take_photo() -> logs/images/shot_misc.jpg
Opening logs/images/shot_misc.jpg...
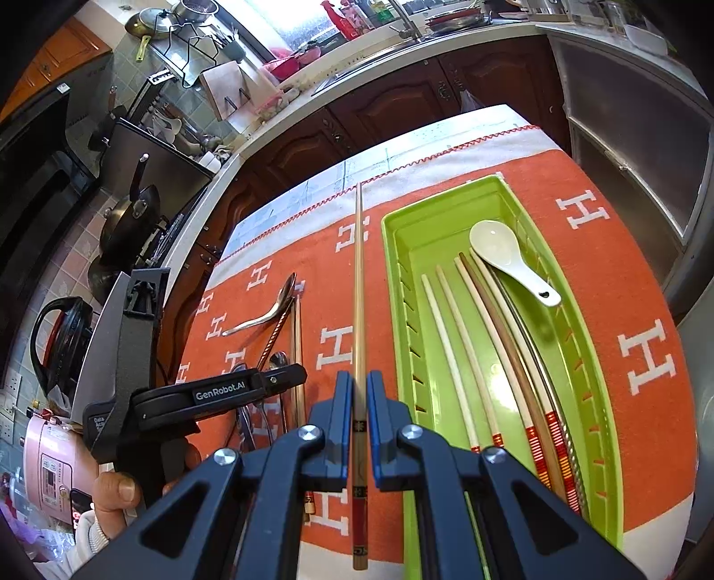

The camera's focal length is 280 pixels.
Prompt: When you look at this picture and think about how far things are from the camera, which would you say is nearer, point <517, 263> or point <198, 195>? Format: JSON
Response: {"result": "point <517, 263>"}

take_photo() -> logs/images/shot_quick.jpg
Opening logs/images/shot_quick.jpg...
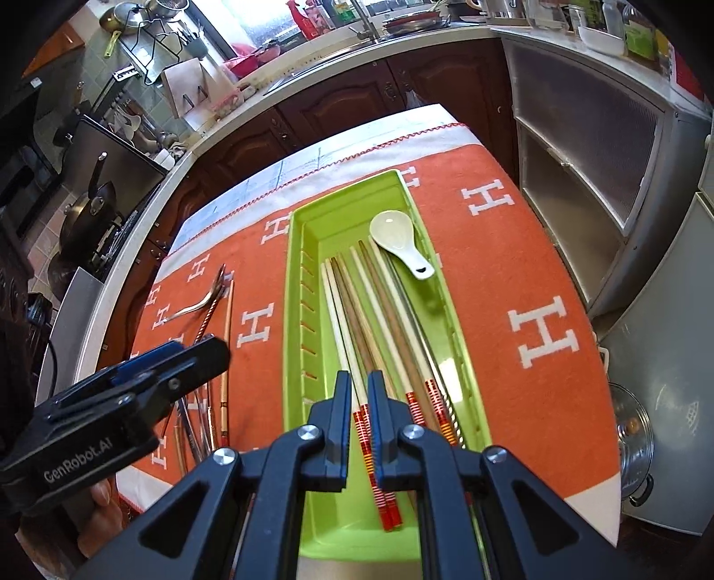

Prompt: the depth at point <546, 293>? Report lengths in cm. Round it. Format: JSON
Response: {"result_cm": 17}

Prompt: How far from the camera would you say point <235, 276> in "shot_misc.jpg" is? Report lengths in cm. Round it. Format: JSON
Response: {"result_cm": 46}

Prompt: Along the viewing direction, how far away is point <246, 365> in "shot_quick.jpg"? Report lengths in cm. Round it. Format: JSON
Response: {"result_cm": 26}

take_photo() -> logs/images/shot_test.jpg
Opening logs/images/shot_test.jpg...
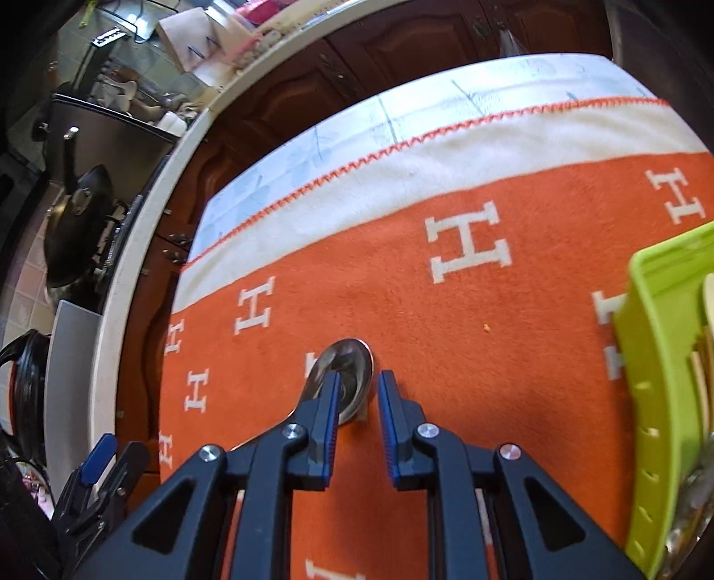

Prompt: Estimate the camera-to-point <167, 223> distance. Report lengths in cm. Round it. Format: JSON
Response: {"result_cm": 41}

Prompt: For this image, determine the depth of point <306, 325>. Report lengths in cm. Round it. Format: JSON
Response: {"result_cm": 18}

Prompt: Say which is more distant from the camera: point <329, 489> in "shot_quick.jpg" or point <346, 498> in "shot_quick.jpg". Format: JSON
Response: {"result": "point <346, 498> in \"shot_quick.jpg\""}

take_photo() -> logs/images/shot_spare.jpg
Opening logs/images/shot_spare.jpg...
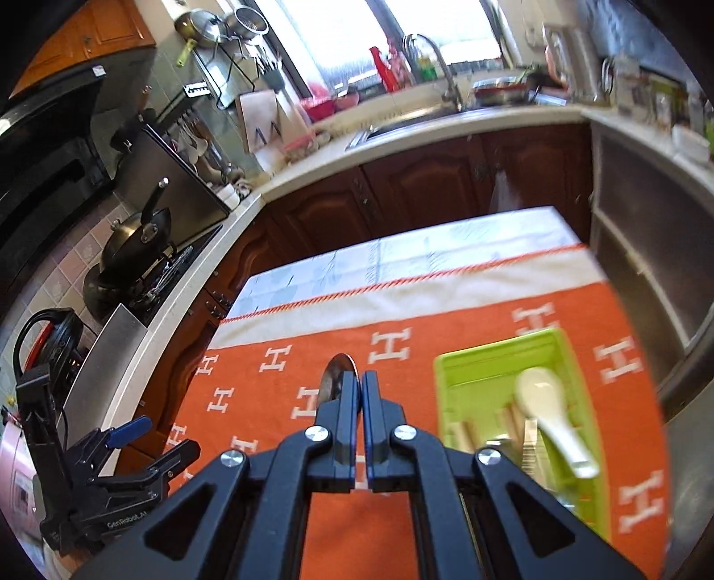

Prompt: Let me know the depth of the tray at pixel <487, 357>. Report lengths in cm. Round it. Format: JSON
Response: {"result_cm": 22}

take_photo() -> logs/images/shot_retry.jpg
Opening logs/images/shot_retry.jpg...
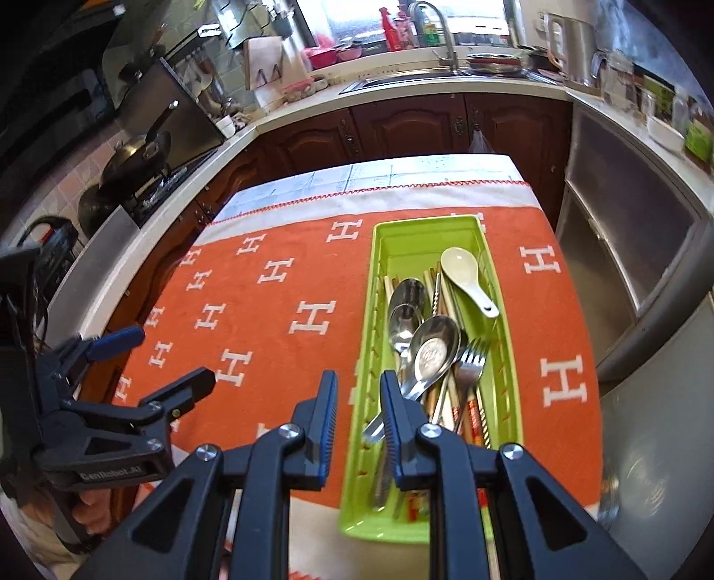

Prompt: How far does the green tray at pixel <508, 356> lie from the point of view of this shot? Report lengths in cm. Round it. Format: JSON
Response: {"result_cm": 18}

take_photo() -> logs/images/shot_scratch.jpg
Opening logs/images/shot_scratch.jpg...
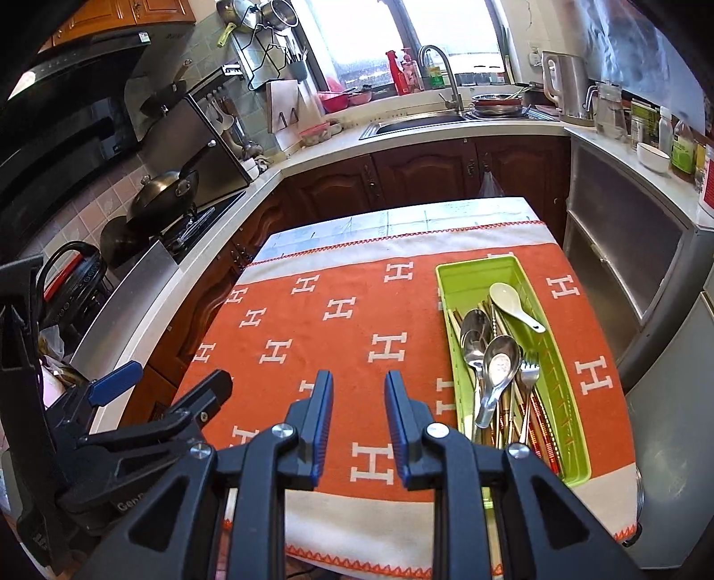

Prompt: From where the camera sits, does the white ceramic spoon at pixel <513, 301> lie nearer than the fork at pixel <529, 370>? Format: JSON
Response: {"result": false}

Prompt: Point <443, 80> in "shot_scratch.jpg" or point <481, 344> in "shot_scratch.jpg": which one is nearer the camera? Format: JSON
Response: {"result": "point <481, 344> in \"shot_scratch.jpg\""}

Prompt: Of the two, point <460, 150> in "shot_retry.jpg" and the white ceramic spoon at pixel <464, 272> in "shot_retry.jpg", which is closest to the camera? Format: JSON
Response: {"result": "white ceramic spoon at pixel <464, 272> in \"shot_retry.jpg\""}

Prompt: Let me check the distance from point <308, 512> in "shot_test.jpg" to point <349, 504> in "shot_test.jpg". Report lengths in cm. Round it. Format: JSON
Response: {"result_cm": 3}

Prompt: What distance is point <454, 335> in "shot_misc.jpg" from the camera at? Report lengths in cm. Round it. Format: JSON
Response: {"result_cm": 20}

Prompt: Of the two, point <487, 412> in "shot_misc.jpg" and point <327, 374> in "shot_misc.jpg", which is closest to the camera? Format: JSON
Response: {"result": "point <487, 412> in \"shot_misc.jpg\""}

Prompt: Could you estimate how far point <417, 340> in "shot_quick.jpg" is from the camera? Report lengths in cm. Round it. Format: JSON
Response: {"result_cm": 19}

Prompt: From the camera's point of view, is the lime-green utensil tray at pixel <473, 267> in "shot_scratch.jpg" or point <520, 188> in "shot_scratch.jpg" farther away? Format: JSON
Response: {"result": "point <520, 188> in \"shot_scratch.jpg\""}

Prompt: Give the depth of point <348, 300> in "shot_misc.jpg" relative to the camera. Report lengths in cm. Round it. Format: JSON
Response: {"result_cm": 28}

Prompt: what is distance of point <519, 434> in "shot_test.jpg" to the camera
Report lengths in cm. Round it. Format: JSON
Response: {"result_cm": 10}

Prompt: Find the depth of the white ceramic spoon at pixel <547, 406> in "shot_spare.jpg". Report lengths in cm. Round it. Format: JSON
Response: {"result_cm": 18}

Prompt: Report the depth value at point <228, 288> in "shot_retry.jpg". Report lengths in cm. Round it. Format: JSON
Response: {"result_cm": 38}

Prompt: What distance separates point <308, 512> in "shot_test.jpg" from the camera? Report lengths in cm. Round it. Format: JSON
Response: {"result_cm": 14}

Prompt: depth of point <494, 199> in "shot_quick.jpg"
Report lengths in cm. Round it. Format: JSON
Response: {"result_cm": 23}

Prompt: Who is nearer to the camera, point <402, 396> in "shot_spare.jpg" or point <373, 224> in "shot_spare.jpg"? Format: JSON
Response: {"result": "point <402, 396> in \"shot_spare.jpg\""}

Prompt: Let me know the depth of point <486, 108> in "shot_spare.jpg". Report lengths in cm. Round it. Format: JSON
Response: {"result_cm": 63}

